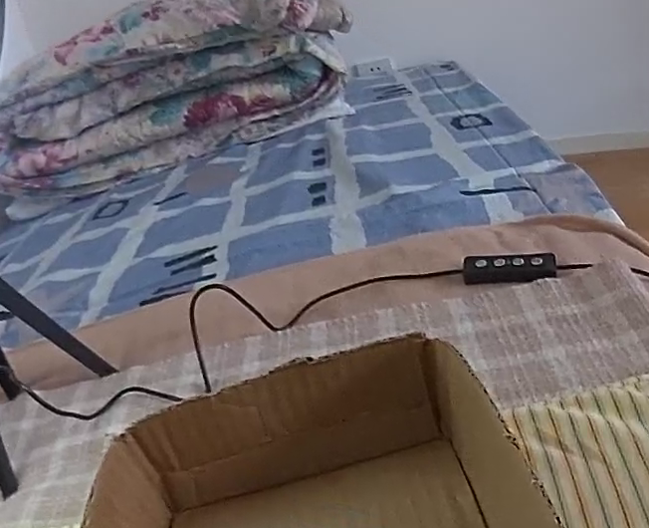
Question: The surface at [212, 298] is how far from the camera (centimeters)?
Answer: 52.1 cm

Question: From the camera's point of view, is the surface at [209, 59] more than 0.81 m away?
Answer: yep

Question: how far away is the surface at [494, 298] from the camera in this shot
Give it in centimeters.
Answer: 40.8 cm

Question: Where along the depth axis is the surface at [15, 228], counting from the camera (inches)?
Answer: 44.2 in

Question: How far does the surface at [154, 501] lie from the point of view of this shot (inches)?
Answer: 11.1 in

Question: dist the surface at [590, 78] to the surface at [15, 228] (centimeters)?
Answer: 139.9 cm

